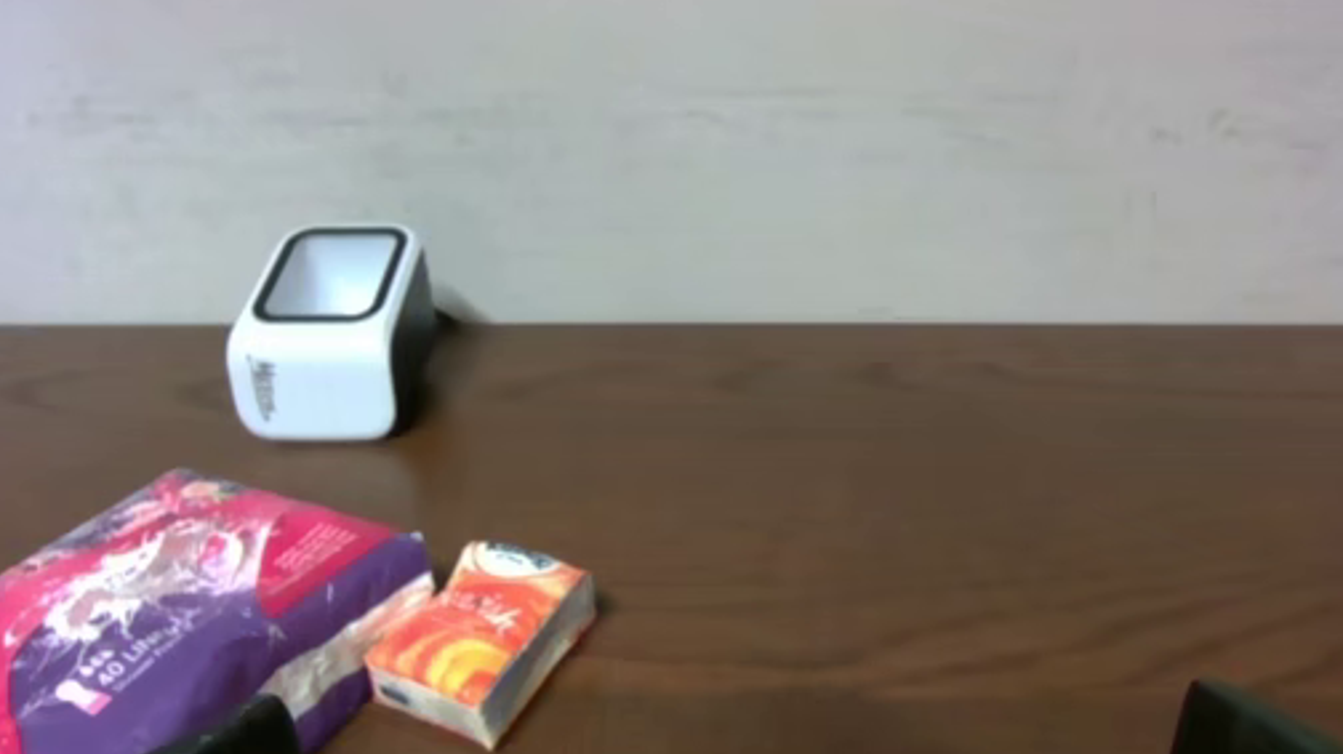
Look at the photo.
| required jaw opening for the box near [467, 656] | 48 mm |
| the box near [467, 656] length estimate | 70 mm |
